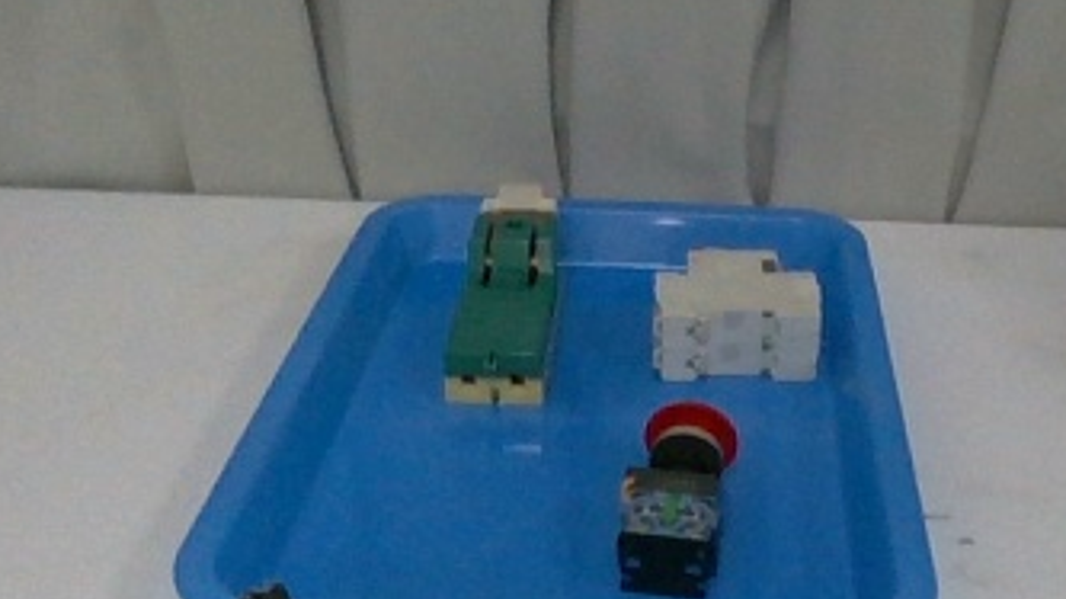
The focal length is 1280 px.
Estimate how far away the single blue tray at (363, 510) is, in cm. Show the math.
Actual span ≈ 26.1 cm
Opposite edges: (255, 413), (907, 445)
Span in pixels = √((907 − 255)² + (445 − 413)²) = 653 px
Depth = focal length × actual span ÷ span in pixels = 1280 × 26.1 ÷ 653 = 51.2 cm
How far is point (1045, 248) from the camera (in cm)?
72.2
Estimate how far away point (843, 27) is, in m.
0.656
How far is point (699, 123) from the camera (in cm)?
69.7
